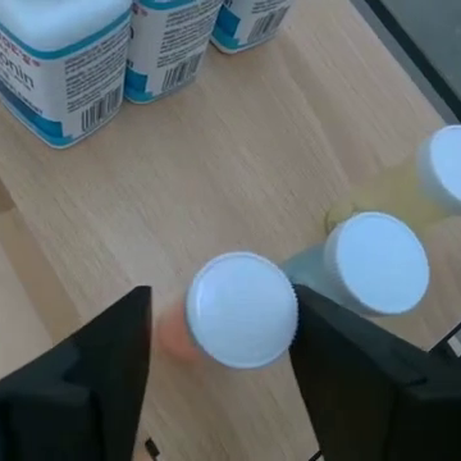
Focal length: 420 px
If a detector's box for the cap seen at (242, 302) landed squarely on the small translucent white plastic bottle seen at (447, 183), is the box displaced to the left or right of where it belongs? right
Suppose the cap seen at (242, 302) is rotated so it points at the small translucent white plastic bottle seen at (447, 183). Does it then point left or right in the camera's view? right
